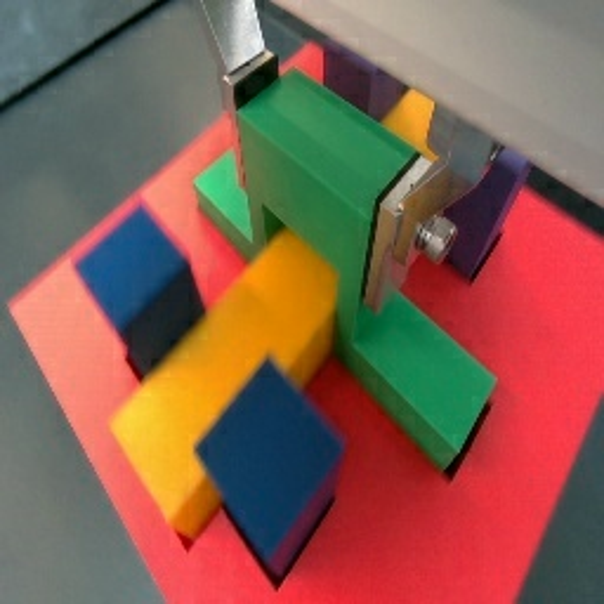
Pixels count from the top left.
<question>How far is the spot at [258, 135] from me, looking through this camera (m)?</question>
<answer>About 0.13 m</answer>
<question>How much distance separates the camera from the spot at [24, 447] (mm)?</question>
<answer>About 212 mm</answer>
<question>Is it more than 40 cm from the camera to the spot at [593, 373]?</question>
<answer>No</answer>
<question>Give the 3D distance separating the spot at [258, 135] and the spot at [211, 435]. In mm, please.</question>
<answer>About 78 mm</answer>
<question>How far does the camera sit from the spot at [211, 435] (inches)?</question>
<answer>About 4 in</answer>
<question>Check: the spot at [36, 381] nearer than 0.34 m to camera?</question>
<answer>Yes</answer>
